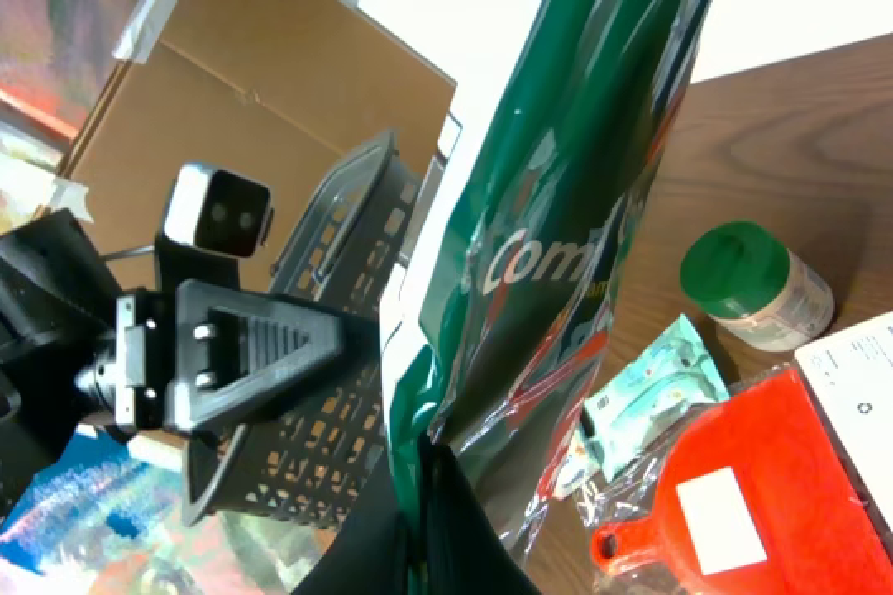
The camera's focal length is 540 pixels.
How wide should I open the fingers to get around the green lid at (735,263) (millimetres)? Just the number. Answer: 64
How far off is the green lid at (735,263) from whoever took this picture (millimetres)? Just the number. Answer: 360
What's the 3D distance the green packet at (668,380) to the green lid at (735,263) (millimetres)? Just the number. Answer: 112
